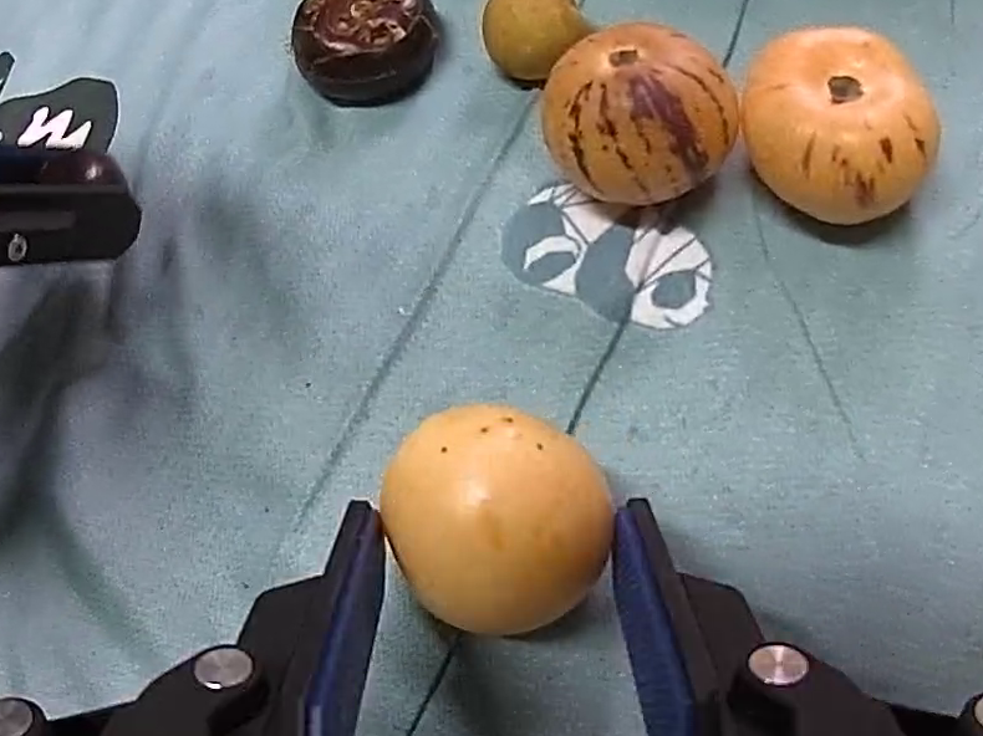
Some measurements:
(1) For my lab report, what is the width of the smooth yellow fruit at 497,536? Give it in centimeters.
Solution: 3.5
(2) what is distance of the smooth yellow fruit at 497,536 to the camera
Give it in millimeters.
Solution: 106
